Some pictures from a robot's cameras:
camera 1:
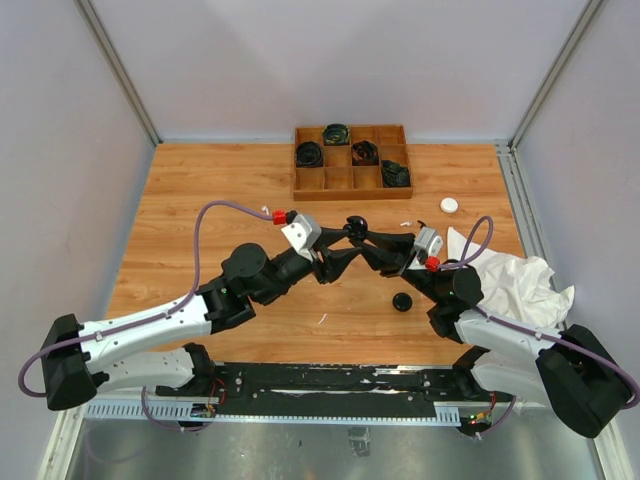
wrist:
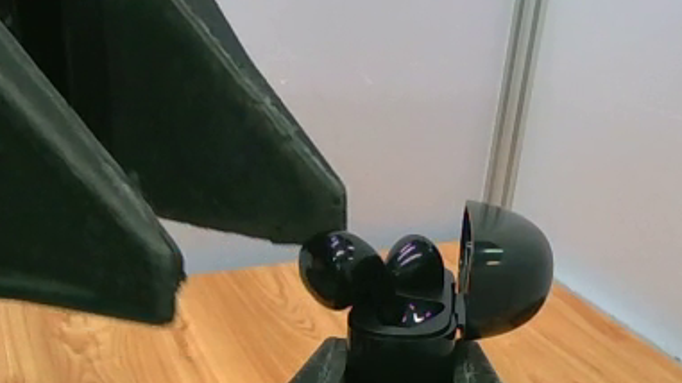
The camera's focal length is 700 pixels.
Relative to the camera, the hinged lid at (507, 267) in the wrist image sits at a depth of 12.5cm.
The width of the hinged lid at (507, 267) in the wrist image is 1.8cm.
